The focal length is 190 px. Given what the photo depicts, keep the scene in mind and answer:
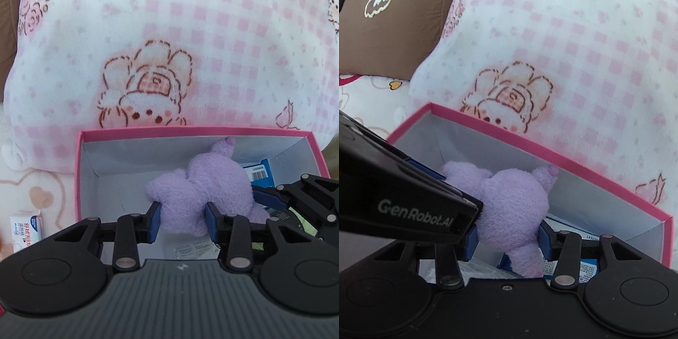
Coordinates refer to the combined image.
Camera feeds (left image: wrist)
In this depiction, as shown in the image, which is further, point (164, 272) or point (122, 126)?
point (122, 126)

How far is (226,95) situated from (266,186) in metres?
0.147

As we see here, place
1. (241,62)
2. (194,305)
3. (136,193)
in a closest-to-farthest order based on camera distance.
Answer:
(194,305) → (241,62) → (136,193)

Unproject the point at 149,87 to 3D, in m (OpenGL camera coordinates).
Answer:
(-0.021, 0.082, -0.184)

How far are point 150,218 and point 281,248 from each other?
7.4 centimetres

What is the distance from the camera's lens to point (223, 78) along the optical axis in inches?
7.99

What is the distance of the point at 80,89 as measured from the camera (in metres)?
0.167

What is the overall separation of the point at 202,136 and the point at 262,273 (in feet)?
0.486

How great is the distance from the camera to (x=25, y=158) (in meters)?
0.196

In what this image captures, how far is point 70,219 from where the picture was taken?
0.211 meters

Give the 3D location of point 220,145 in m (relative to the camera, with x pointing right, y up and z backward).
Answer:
(0.053, 0.025, -0.197)

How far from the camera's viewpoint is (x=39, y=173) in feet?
0.709

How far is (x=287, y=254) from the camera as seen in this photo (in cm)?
5.8

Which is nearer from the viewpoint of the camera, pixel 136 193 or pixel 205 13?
pixel 205 13

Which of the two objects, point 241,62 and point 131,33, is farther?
point 241,62

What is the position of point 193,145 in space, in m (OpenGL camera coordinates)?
(0.024, 0.024, -0.198)

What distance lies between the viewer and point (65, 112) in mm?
173

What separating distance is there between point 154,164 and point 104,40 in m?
0.150

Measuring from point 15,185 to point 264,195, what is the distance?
297 millimetres

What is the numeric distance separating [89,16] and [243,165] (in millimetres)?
279

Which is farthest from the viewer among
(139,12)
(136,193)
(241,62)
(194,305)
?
(136,193)

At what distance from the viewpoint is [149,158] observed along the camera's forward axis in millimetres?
212

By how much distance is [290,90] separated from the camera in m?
0.227
